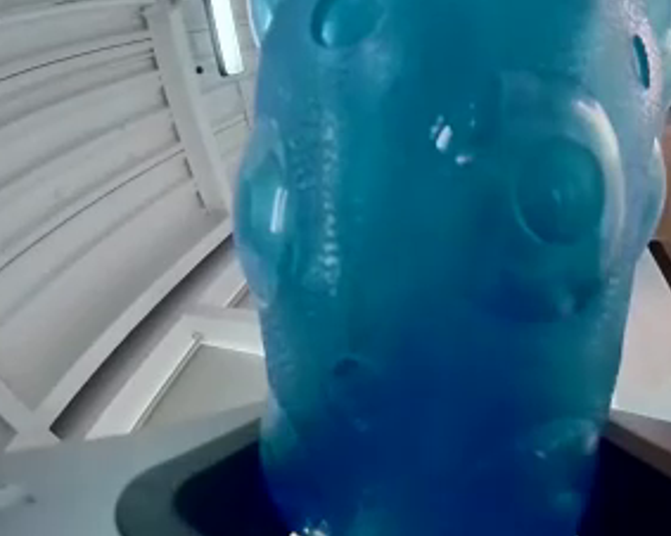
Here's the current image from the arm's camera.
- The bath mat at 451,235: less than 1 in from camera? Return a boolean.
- false
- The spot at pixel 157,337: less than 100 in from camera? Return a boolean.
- true
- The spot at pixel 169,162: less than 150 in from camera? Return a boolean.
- true
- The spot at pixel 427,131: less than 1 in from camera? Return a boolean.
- false
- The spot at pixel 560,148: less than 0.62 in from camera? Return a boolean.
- false
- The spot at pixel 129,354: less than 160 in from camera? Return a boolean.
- true
